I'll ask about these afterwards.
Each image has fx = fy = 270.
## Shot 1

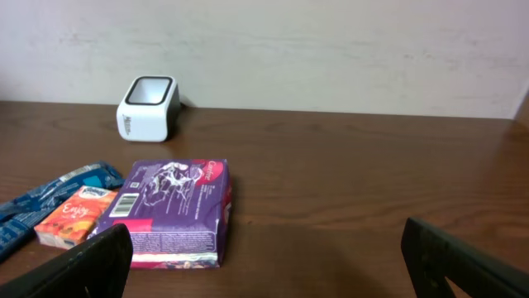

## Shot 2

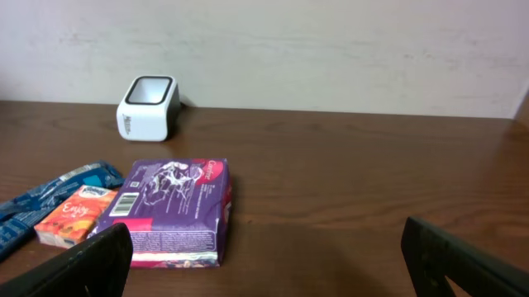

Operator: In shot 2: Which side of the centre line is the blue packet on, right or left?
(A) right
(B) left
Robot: B
